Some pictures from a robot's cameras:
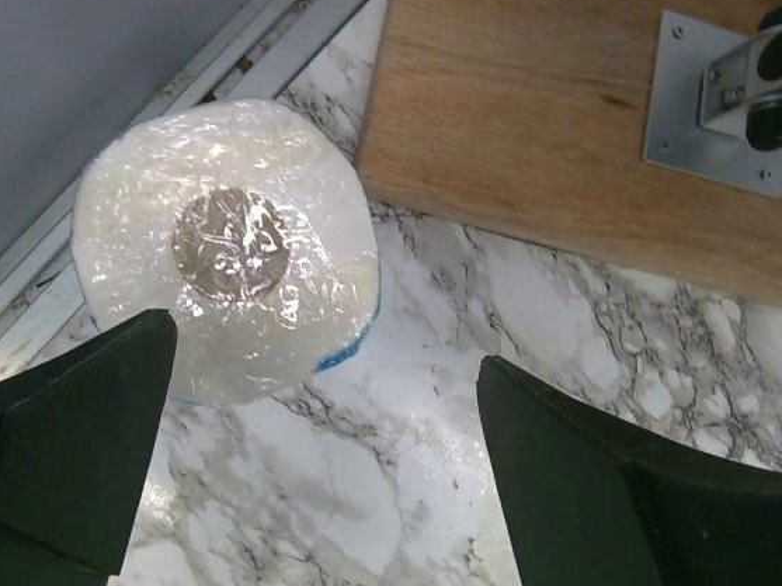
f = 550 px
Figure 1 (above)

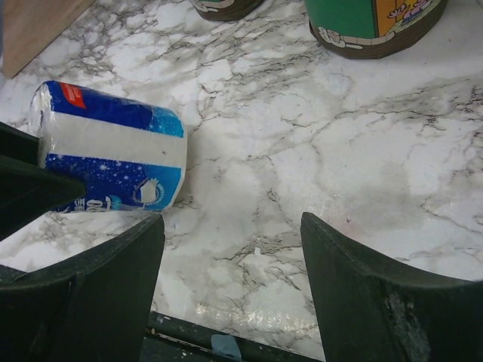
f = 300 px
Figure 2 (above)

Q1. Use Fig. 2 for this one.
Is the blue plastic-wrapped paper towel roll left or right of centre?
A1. left

